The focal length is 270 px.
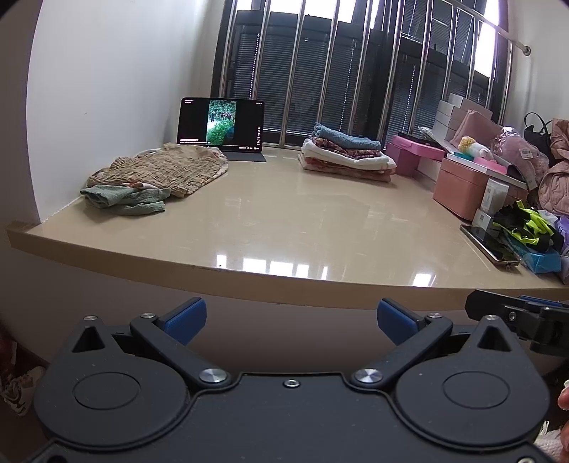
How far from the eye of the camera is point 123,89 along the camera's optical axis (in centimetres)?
46.6

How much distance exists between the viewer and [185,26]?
0.646m

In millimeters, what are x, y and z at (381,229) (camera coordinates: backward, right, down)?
(-449, 156, -9)

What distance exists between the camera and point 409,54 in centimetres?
84.0

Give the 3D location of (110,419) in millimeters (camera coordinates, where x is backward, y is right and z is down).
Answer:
(-37, -40, 40)

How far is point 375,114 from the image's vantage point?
0.979 meters

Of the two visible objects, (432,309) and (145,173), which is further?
(145,173)

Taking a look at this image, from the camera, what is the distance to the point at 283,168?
71.5 centimetres

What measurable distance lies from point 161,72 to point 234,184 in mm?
469

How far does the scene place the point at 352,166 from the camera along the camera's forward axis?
28.36 inches

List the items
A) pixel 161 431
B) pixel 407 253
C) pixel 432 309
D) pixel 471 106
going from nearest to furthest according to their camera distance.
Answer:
pixel 161 431 < pixel 432 309 < pixel 407 253 < pixel 471 106

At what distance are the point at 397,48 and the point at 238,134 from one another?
2.373 ft

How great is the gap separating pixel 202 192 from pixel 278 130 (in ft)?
2.075

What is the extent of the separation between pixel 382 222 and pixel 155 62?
0.734 meters

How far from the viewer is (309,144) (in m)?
0.708

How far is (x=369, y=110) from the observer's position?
39.19 inches

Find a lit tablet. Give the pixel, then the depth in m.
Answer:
[221,123], 0.806 m

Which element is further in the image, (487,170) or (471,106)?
(471,106)
